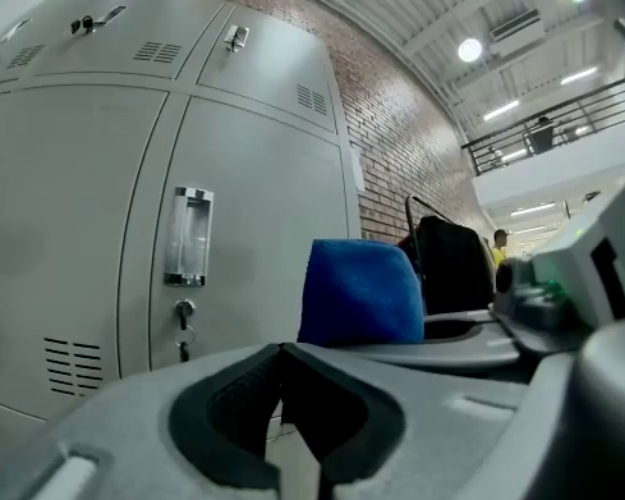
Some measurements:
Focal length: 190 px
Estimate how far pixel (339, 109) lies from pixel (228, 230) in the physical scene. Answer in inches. 14
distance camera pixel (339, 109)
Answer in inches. 15
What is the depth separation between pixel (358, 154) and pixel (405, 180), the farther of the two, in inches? 12
